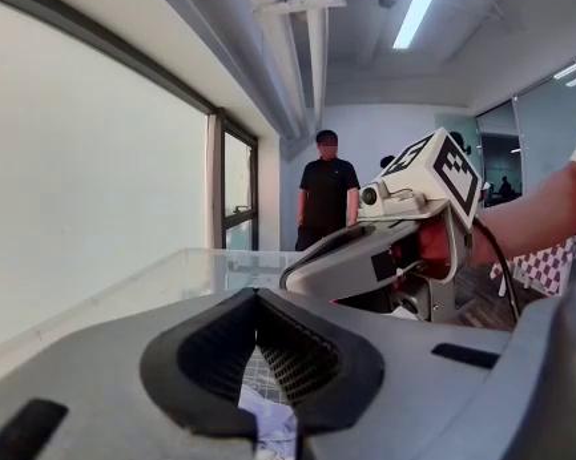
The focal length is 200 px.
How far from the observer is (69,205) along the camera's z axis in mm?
438

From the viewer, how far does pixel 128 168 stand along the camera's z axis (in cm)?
67.0

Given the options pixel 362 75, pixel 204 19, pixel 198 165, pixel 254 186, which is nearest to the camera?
pixel 204 19

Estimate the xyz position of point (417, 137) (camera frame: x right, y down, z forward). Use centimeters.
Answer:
(203.7, -132.1, 268.5)

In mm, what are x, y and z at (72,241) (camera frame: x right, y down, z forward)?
(-727, 78, 464)

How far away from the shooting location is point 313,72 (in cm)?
115.7

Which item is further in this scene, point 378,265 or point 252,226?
point 252,226

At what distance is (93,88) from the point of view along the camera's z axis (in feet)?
1.332

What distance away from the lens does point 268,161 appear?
2174 millimetres

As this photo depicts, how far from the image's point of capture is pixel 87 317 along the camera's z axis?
0.190m

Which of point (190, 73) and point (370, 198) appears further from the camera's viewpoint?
point (190, 73)

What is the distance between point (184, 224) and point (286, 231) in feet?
5.784

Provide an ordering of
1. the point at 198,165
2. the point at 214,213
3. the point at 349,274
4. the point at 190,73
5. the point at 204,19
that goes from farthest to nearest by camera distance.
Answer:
the point at 214,213
the point at 198,165
the point at 190,73
the point at 204,19
the point at 349,274

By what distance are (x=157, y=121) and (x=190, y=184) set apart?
0.457m

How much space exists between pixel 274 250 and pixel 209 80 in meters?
1.872

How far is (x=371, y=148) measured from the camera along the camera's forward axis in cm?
281.9

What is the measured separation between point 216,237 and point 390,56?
3.822 metres

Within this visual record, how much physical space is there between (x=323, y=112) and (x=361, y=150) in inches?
32.99

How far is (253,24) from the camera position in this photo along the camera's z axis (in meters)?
0.676

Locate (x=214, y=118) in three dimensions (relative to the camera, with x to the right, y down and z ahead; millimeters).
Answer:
(-516, -797, 1233)

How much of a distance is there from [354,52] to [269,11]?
2616 millimetres

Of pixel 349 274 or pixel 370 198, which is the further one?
pixel 370 198

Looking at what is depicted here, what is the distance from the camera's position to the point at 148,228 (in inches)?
33.18
